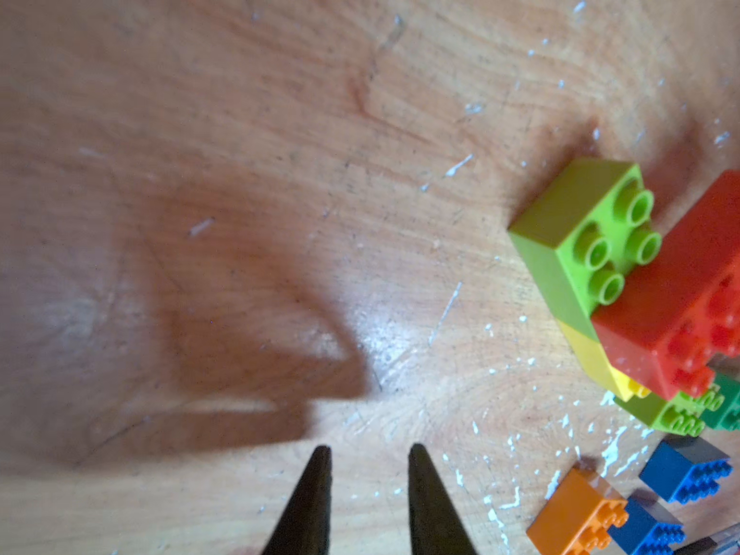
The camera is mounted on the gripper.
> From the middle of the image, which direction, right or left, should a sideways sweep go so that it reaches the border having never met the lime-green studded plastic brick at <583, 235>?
left
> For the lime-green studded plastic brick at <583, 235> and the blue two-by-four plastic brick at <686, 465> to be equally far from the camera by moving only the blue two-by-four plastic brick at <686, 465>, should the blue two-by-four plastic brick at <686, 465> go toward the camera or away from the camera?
toward the camera
